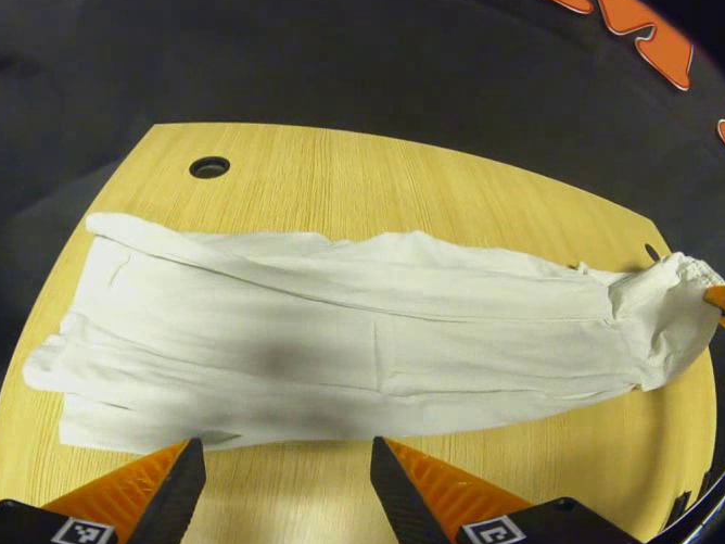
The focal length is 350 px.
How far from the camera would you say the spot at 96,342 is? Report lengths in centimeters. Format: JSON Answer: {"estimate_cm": 26.0}
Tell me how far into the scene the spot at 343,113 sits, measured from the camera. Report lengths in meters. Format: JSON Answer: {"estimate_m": 0.468}
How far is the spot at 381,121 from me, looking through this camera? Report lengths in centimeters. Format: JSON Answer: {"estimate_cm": 48.2}
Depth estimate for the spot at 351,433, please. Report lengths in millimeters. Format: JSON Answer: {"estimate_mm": 265}
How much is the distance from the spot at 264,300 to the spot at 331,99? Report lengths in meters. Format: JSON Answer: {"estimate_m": 0.340}
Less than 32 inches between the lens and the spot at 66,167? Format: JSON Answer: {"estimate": true}
